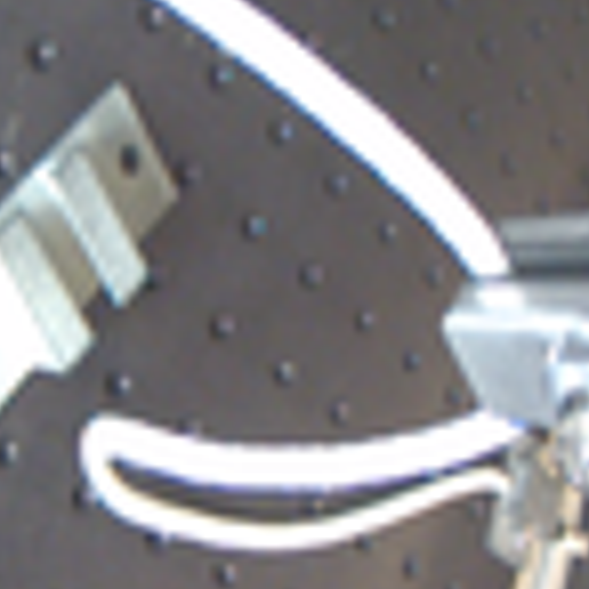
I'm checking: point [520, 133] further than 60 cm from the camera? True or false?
False.
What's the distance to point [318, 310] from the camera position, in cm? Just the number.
27.3
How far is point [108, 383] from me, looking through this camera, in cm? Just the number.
22.9
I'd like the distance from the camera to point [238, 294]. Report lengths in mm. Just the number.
255
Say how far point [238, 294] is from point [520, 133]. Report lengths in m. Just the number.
0.145
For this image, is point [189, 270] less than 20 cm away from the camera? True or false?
False.
